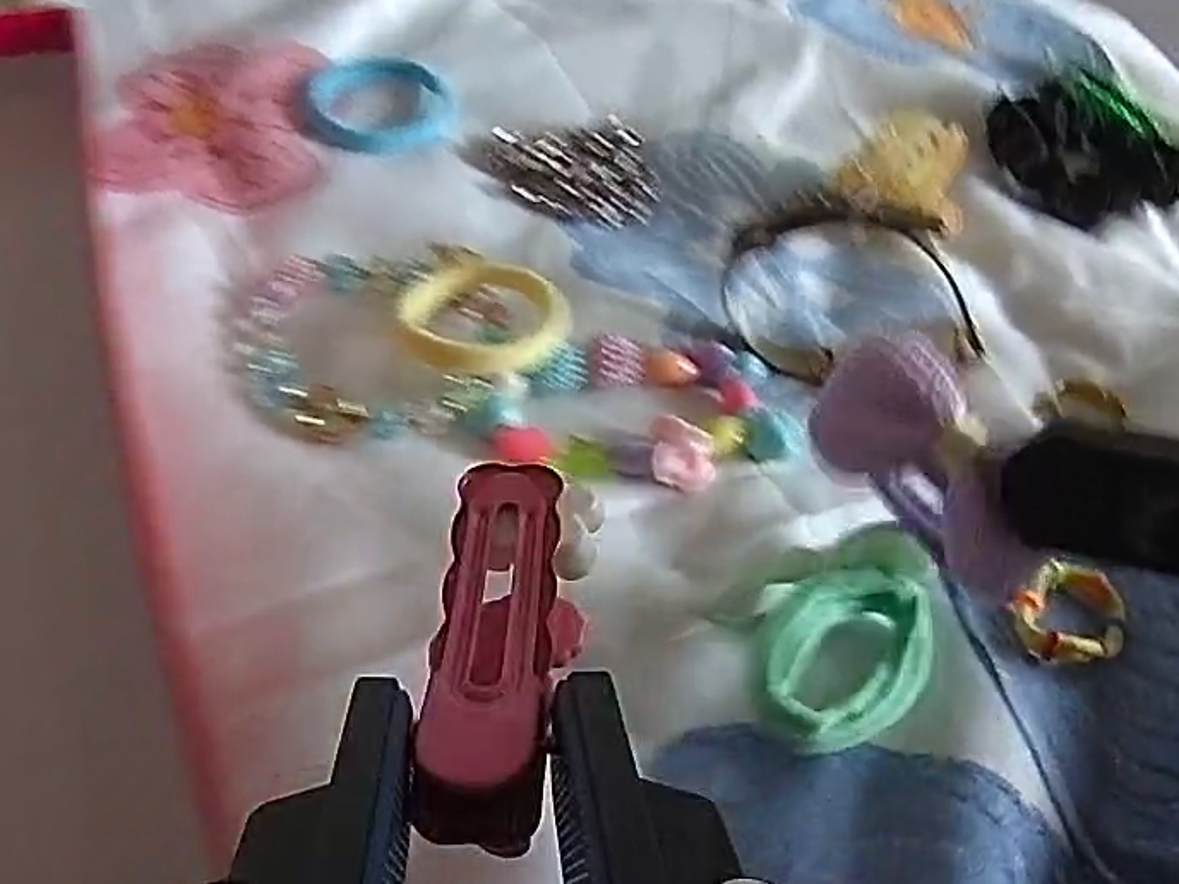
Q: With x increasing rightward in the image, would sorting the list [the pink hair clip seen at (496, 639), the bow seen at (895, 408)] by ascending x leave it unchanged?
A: Yes.
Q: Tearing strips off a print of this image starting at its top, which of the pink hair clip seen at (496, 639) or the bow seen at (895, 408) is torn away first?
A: The bow.
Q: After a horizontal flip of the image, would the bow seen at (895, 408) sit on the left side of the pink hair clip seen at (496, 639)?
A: Yes.
